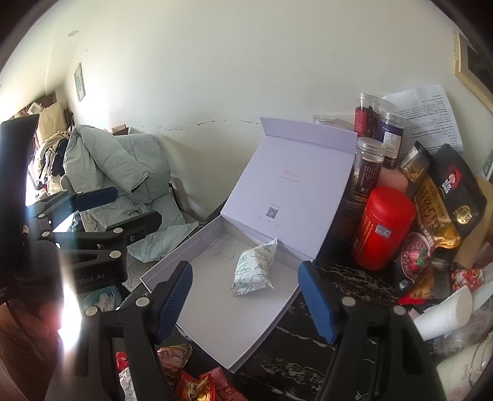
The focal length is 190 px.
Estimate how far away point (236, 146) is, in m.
0.621
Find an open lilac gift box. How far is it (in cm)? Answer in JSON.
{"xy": [216, 336], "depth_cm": 26.3}
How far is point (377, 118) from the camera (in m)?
0.301
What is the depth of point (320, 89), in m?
0.371
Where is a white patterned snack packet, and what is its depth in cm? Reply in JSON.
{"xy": [254, 268], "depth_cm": 29.9}
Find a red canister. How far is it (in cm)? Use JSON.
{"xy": [384, 228], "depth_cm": 25.8}
